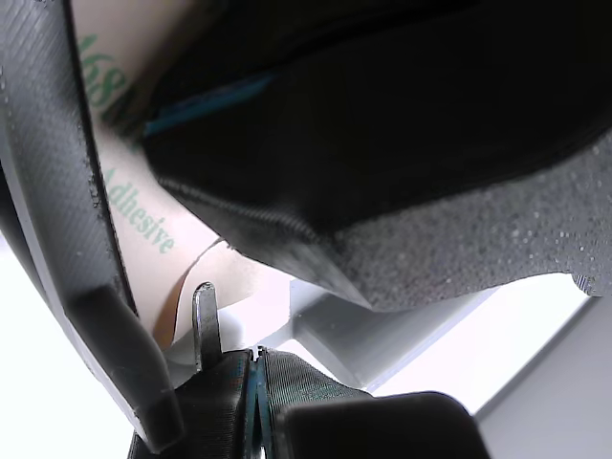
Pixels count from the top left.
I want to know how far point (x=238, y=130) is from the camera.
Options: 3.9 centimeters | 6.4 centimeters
6.4 centimeters
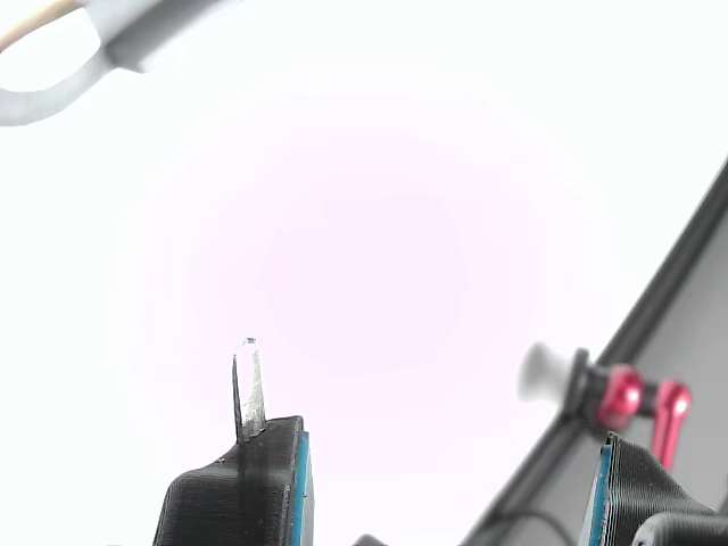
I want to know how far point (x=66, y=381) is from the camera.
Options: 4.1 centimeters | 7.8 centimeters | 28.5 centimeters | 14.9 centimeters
28.5 centimeters
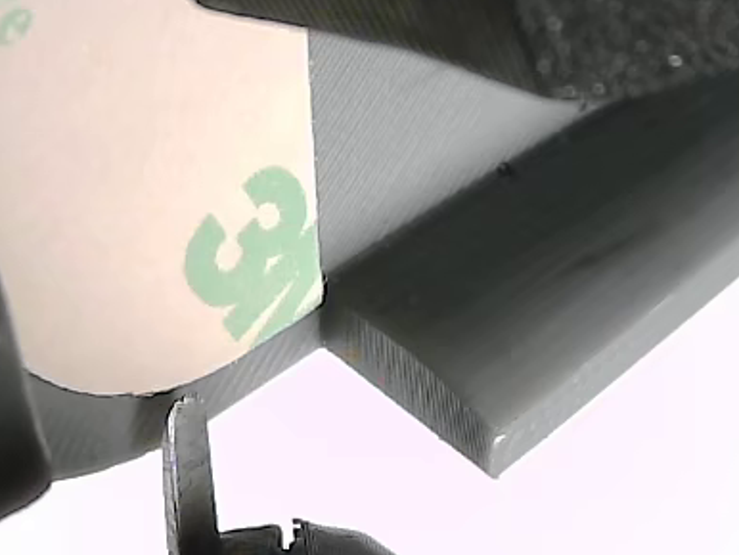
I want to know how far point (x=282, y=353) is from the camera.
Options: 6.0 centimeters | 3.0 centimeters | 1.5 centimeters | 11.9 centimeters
11.9 centimeters
